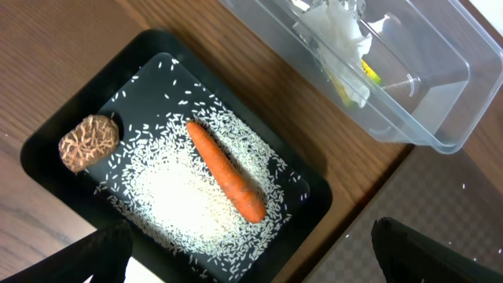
Query: Determine whether the black tray at (71, 187) is within 10cm of the end-effector fingertips. Reply YES or NO.
Result: NO.
Query: Would a move to the left bring the gripper in line with the carrot at (241, 195)? Reply YES or NO.
Result: YES.
Query: How far back from the lens is the carrot at (241, 195)?
Result: The carrot at (241, 195) sits about 27.7cm away.
